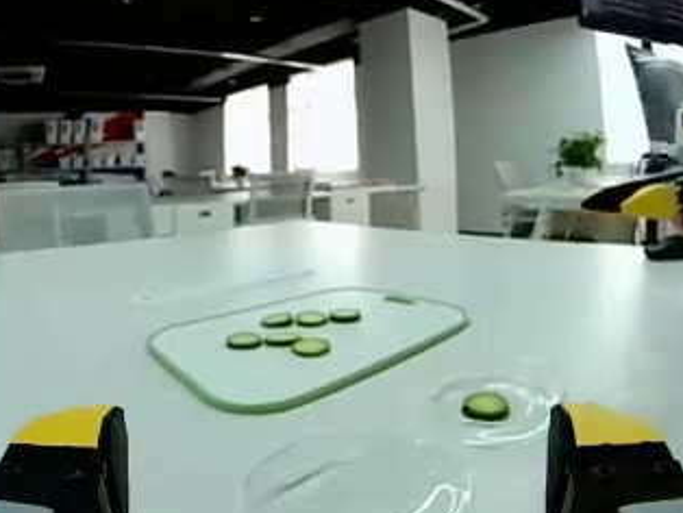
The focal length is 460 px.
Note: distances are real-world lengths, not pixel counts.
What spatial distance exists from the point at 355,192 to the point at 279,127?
2.551 m

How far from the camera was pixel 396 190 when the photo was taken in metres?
3.997

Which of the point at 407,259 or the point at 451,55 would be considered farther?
the point at 451,55

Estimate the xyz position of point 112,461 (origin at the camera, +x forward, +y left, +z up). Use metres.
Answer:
(0.087, 0.050, -0.048)

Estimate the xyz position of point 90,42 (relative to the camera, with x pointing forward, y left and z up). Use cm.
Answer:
(413.8, 280.6, 227.3)

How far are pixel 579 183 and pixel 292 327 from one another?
8.619 feet

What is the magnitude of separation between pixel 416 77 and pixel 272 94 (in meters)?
2.066

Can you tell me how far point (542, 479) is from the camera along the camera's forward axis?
203 mm

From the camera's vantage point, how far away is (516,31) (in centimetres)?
461.1

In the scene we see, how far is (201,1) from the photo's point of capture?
378.7cm

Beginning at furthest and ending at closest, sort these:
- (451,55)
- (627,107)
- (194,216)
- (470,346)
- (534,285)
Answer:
(451,55)
(627,107)
(194,216)
(534,285)
(470,346)

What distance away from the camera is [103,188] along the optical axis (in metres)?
1.100

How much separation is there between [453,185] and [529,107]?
1291 mm

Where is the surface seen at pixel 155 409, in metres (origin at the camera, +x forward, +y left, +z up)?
(0.291, 0.127, -0.111)

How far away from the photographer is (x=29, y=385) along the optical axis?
29.5 cm

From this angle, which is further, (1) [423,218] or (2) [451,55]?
(2) [451,55]

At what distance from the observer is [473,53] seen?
5.082 metres

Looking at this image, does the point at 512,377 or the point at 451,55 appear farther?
the point at 451,55

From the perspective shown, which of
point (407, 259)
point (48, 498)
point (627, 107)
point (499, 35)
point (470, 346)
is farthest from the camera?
point (499, 35)

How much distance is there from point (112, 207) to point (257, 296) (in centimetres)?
74.3

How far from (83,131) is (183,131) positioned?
4.696 feet

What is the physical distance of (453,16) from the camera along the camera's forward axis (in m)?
4.540

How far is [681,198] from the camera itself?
0.979 feet
